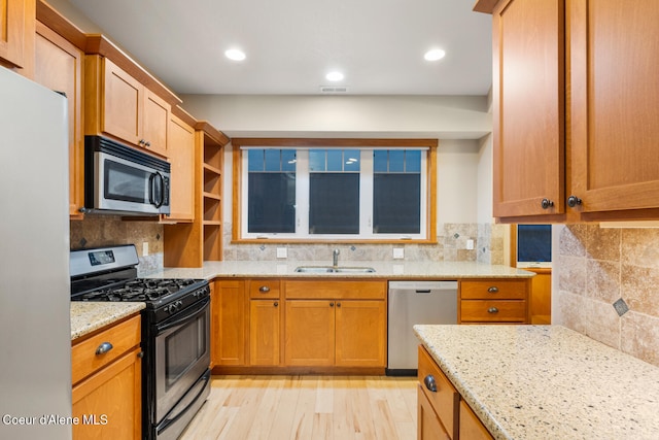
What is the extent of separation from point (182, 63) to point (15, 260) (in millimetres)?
2259

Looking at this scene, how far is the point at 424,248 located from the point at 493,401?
272cm

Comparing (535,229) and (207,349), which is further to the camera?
(535,229)

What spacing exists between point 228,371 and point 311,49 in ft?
8.69

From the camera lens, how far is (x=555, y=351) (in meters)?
1.12

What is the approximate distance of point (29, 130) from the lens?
879 millimetres

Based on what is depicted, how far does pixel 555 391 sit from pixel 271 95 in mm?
3054

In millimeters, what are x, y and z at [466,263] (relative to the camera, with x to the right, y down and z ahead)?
(1377, 433, 3328)

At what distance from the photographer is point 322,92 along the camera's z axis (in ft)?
10.2

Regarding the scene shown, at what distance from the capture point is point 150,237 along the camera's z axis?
9.21 ft

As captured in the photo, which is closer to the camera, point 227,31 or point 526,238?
point 227,31

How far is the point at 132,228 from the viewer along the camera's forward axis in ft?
8.37

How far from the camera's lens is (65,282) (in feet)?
3.30

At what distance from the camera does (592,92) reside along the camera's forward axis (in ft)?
2.76

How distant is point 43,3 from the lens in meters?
1.31

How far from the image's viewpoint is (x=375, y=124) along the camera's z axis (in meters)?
3.18

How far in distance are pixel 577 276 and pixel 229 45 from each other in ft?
8.18

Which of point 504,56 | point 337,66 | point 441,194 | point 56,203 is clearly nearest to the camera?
point 56,203

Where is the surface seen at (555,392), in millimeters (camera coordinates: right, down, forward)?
(581, 442, 854)

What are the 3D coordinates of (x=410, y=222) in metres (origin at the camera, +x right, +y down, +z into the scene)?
(0.87, 0.02, 3.56)

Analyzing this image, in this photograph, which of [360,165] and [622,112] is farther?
[360,165]

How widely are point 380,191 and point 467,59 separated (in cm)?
146

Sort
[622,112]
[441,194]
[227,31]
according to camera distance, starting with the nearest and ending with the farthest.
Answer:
[622,112] < [227,31] < [441,194]
